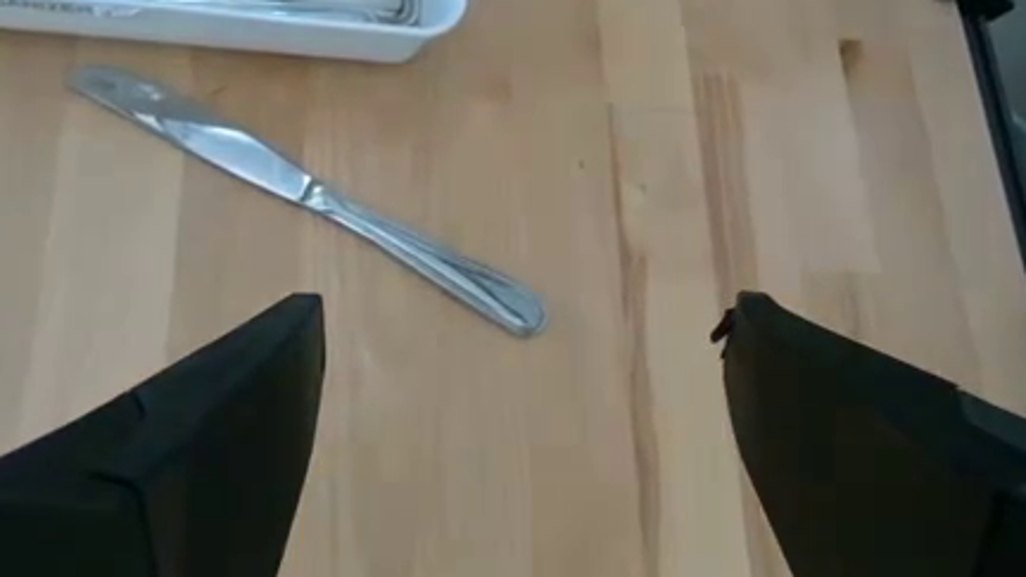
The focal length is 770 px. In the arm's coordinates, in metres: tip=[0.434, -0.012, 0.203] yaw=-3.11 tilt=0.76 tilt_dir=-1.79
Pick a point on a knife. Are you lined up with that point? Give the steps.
Knife: at (300, 198)
Going straight down, the gripper lands at: (365, 439)
Error right in the image ≈ -0.031 m
Error up in the image ≈ 0.093 m
Image right, in the arm's axes = (cos(yaw), sin(yaw)) = (cos(-3.11), sin(-3.11)) = (-1.000, -0.032)
Image up, in the arm's axes = (-sin(yaw), cos(yaw)) = (0.032, -1.000)
Move = error right * image right + error up * image up = -0.031 * (-1.000, -0.032) + 0.093 * (0.032, -1.000) = (0.034, -0.092) m
Target = tip + move = (0.434, -0.012) + (0.034, -0.092) = (0.468, -0.104) m
Length of the move = sqrt(0.034^2 + (-0.092)^2) = 0.098 m
Lined up (within 0.02 m)? 0.098 >= 0.02, so no
